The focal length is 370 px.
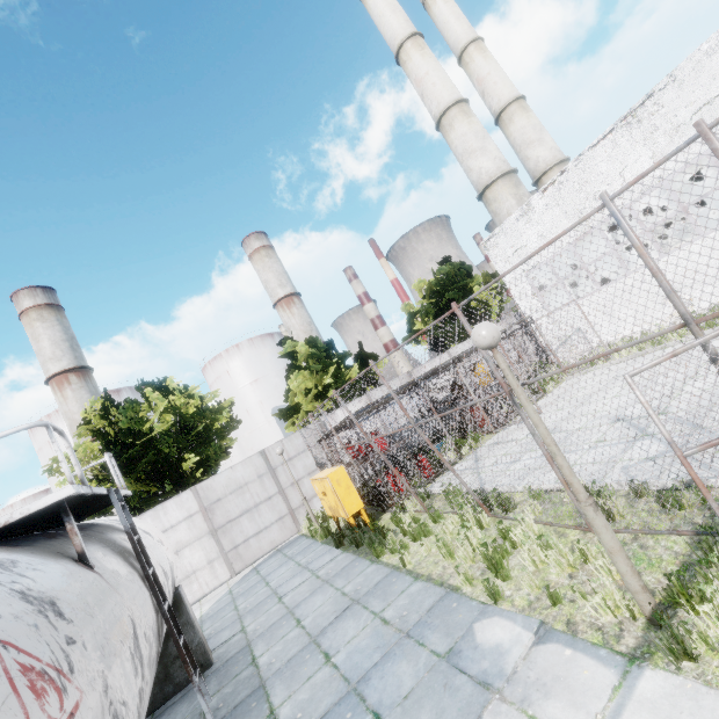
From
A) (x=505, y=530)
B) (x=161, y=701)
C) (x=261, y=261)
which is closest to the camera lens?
(x=505, y=530)

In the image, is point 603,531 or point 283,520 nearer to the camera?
point 603,531

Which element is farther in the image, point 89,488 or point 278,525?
point 278,525

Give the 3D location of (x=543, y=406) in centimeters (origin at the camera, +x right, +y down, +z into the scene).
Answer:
(696, 179, 1406)

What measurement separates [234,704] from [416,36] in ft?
117

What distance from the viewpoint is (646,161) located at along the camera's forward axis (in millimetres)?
13484

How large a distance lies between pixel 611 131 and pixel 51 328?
67629 mm

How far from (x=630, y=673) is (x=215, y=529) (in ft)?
46.1

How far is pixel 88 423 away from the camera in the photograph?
58.5 feet

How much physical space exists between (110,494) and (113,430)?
14692 mm

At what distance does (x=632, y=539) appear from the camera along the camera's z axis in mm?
5003

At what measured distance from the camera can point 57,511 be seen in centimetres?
472

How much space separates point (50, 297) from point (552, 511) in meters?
71.2

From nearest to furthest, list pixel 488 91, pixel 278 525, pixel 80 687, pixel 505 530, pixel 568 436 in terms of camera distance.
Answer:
pixel 80 687, pixel 505 530, pixel 568 436, pixel 278 525, pixel 488 91

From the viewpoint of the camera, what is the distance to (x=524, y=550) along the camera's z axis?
606 cm

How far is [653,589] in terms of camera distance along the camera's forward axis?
4118 millimetres

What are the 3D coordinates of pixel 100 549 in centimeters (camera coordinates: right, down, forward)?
(-332, 243, 478)

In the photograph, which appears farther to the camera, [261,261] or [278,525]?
[261,261]

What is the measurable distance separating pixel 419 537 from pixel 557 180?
15.9 metres

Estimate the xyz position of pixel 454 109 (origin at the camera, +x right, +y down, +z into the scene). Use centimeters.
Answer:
(651, -1721, 2541)

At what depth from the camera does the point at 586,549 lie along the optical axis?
16.6 feet

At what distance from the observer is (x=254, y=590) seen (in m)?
11.3

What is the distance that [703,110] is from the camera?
11881 millimetres
